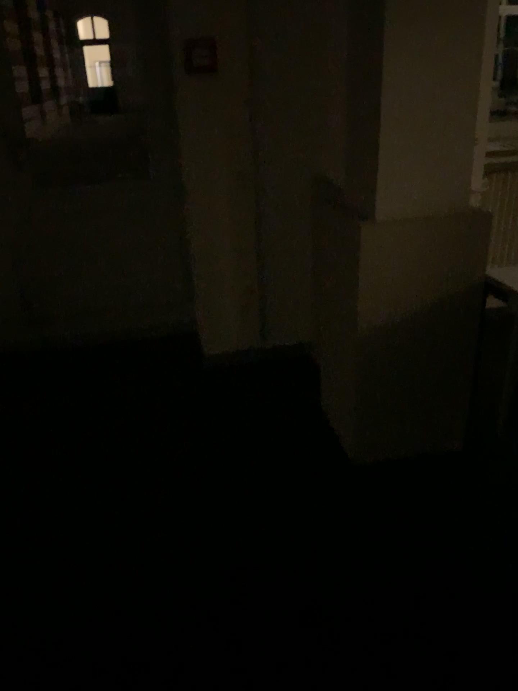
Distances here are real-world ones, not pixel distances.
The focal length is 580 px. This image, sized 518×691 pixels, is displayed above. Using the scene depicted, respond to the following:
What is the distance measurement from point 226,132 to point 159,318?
129 centimetres

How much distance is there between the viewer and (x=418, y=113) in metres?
1.85

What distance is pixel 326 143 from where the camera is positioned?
8.98ft

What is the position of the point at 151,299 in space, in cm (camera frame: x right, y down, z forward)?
(-63, -23, 344)

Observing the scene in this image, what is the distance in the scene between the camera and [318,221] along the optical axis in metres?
2.88

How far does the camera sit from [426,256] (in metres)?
2.01

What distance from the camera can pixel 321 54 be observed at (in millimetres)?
2602

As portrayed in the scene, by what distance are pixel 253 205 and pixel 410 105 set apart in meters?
1.12

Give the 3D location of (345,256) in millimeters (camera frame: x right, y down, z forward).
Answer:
(326, -303, 2154)

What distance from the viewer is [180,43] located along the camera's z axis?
8.16 feet

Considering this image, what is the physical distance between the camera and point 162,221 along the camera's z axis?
3.25 meters

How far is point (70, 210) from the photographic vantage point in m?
3.16

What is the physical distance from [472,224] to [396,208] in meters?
0.28

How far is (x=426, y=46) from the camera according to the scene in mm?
1773

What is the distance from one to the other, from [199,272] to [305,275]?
0.55 meters

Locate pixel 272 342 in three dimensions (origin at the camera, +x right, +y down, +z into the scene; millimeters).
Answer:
(81, 27, 3188)
